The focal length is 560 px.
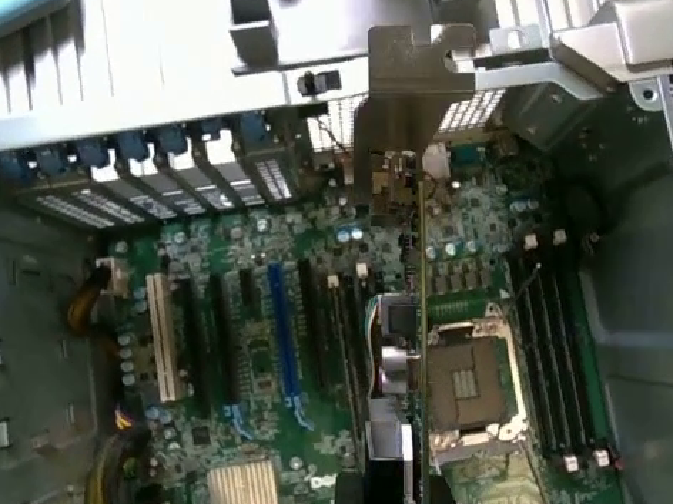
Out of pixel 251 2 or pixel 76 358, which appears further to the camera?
pixel 251 2

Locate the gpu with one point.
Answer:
(422, 259)

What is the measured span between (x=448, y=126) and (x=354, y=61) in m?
0.12

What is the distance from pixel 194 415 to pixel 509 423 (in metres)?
0.21

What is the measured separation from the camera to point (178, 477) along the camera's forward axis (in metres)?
0.37

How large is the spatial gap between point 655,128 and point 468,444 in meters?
0.22

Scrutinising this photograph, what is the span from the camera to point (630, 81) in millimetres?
251

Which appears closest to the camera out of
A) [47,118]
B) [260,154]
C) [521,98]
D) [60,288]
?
[47,118]

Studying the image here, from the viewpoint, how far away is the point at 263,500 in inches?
14.40

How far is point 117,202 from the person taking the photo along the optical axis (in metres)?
0.34

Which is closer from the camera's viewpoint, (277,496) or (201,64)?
(277,496)

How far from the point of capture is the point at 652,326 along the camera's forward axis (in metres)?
0.29

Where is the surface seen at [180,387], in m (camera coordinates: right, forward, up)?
(-0.106, 0.380, -0.093)

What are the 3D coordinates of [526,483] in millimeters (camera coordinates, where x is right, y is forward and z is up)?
(127, 364, -155)

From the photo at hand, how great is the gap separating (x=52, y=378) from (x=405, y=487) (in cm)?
26.9

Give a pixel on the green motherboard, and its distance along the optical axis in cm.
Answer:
[248, 356], 38.5 cm

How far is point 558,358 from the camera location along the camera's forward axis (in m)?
0.38

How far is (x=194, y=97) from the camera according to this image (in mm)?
252

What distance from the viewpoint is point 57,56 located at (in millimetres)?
448
